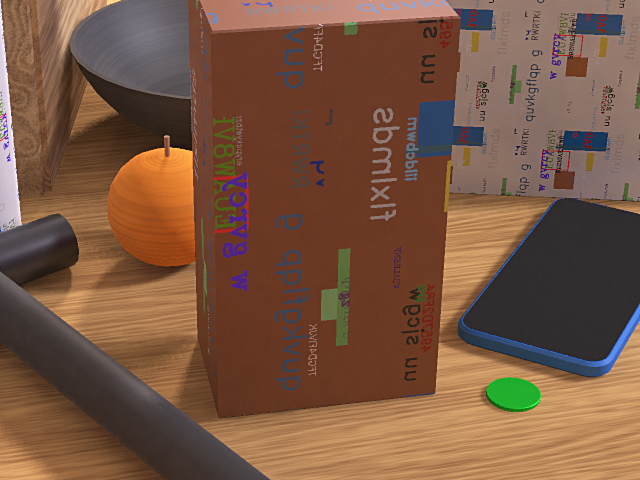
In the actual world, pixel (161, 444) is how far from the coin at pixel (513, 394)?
15.8 cm
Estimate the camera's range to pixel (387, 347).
60.4 cm
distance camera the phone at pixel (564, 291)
68.2 cm
